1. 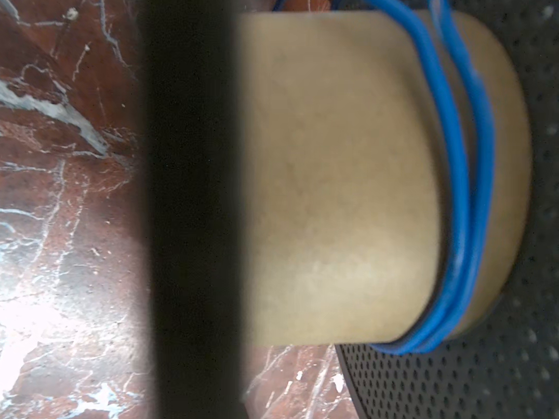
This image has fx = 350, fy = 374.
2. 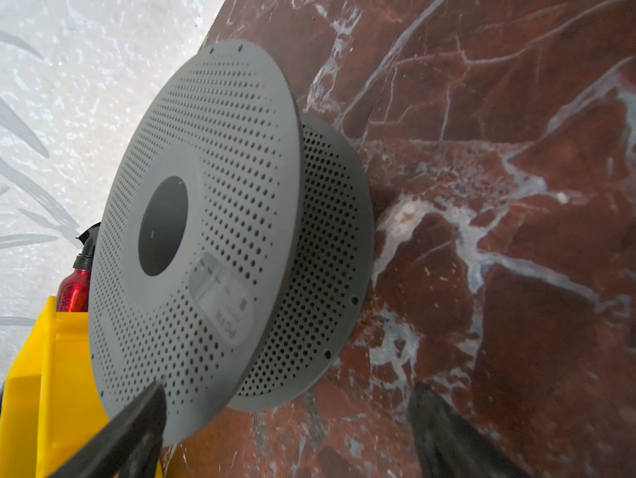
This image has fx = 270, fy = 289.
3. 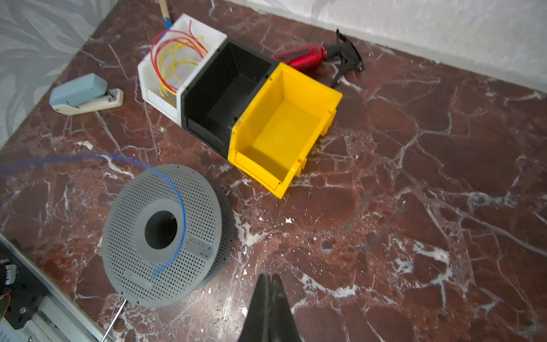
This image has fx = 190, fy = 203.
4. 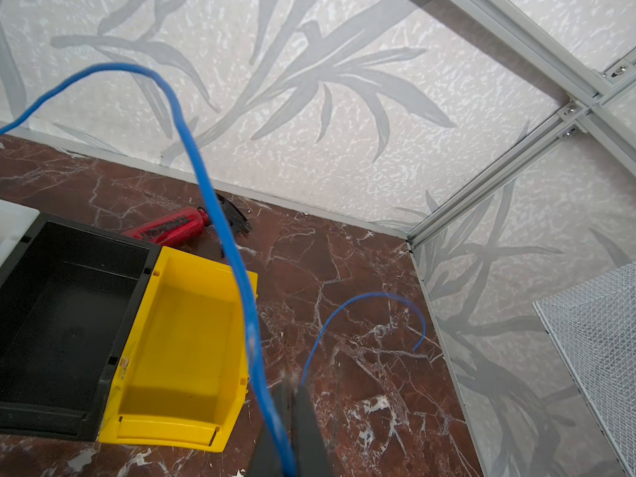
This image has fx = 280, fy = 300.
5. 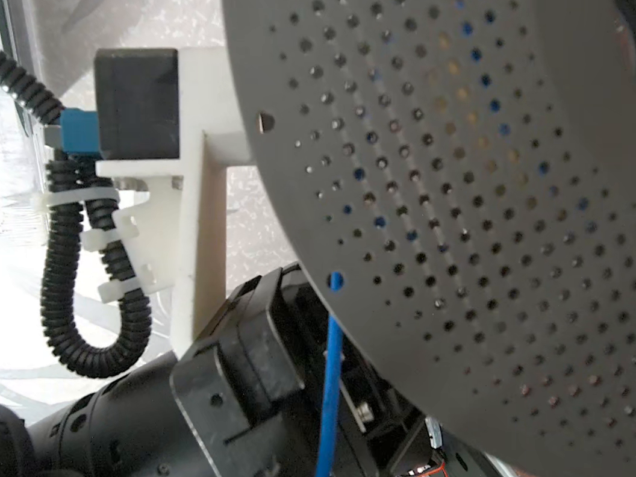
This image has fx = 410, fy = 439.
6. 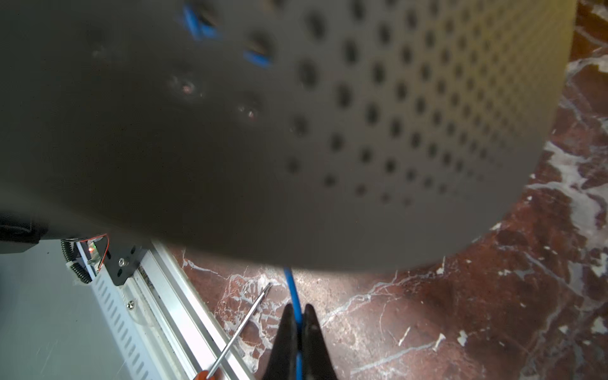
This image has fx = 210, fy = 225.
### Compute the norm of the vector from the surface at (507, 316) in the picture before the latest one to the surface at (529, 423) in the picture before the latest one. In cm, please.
2.1 cm

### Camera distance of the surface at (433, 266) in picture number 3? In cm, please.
29.6 cm

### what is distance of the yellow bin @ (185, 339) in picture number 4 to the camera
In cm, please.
34.2 cm

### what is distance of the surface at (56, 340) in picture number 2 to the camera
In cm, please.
18.5 cm

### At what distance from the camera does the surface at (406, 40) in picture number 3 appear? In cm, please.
41.3 cm

